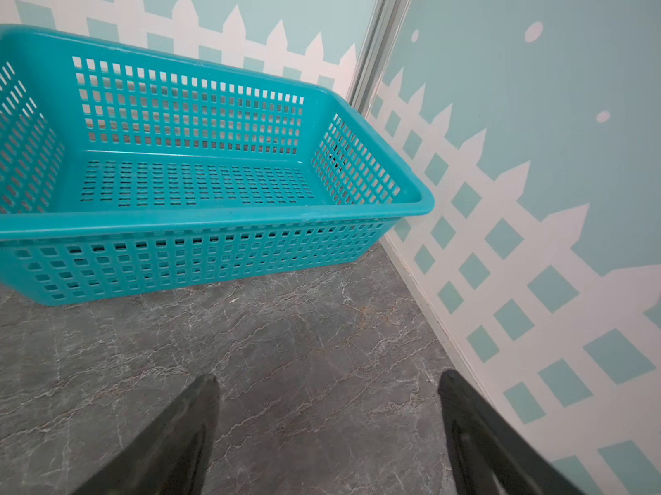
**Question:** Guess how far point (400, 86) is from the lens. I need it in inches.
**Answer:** about 16.9 in

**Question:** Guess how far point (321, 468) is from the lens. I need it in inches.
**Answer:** about 7.5 in

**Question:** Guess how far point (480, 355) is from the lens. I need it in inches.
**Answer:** about 13.0 in

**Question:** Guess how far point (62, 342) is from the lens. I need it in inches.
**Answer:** about 7.5 in

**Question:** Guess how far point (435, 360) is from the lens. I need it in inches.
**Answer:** about 10.9 in

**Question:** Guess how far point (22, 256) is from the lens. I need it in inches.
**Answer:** about 5.8 in

